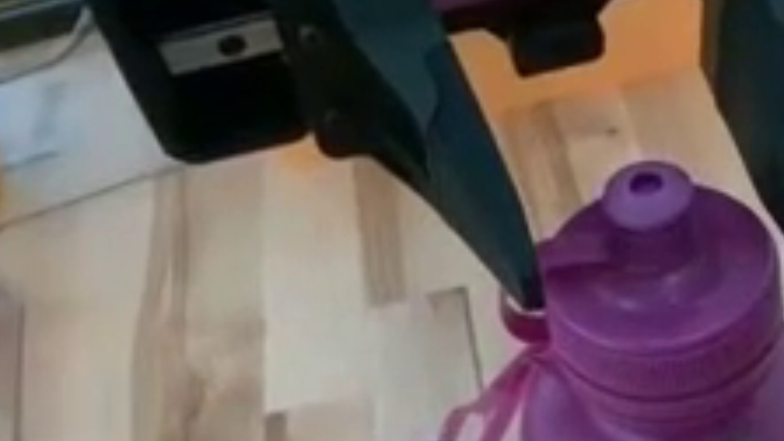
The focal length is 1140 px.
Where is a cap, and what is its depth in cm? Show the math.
Location: (663, 271)
Endpoints: (648, 162), (675, 398)
Apparent size = sqrt((675 - 648)^2 + (398 - 162)^2) = 238 px
Actual size: about 4.4 cm
Depth = focal length * actual size / apparent size = 1140 * 4.4 / 238 = 21.1 cm
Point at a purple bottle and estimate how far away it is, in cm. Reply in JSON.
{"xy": [684, 376], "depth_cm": 20.9}
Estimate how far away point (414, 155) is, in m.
0.219
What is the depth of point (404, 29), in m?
0.212
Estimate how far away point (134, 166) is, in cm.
57.3
